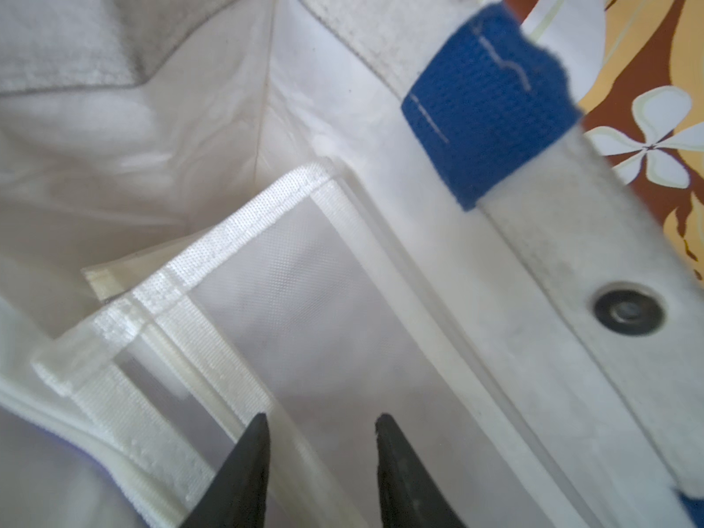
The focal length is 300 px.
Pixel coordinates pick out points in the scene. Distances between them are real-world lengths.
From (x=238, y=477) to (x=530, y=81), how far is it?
0.114 m

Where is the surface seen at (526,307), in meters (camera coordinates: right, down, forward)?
(0.057, 0.013, 0.105)

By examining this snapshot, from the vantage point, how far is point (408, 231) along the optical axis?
12.1cm

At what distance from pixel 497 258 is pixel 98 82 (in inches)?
4.81

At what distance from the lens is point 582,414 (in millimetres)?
110

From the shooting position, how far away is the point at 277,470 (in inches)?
3.69

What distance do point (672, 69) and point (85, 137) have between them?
36.1 cm

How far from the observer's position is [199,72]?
88 mm

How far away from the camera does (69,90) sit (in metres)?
0.066

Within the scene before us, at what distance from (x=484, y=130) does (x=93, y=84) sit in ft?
0.335

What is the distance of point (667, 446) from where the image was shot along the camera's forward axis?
0.098m

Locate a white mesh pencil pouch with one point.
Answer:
(313, 283)

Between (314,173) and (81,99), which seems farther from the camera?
(314,173)

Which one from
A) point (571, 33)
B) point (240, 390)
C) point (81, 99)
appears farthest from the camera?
point (571, 33)

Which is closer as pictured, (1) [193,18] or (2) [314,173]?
(1) [193,18]

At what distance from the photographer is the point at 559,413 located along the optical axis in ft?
0.381

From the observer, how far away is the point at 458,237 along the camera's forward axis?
109 mm

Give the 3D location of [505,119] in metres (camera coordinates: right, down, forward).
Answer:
(0.040, -0.036, 0.083)
